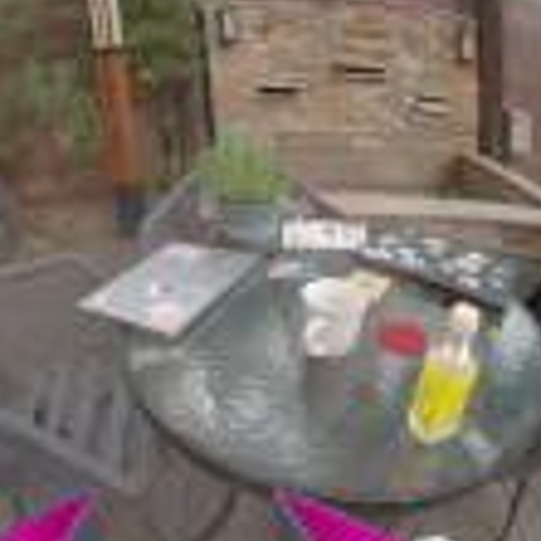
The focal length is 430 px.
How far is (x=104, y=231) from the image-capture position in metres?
3.078

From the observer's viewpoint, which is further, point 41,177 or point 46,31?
point 41,177

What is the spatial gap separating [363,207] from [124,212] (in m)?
1.666

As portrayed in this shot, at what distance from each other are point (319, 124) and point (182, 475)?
127.71 inches

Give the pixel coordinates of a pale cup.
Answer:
(333, 314)

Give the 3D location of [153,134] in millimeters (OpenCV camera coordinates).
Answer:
(-988, -1241, 3565)

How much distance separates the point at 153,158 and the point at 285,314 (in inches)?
130.80

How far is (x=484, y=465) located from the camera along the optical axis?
43.3 centimetres

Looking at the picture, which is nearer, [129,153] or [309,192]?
[309,192]

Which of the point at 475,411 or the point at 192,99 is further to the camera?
the point at 192,99

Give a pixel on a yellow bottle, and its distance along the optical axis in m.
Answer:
(445, 382), 0.445 m

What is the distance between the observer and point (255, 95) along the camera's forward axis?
3540 mm

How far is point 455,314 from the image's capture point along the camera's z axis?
448 mm

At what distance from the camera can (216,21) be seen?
318.7 cm

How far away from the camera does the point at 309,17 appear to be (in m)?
3.256

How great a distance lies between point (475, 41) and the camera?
339.6 centimetres

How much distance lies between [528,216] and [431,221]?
0.769 meters

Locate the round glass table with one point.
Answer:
[255, 411]

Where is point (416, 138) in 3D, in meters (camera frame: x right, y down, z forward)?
(1.462, -1.304, 3.859)

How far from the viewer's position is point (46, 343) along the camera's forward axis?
3.302ft
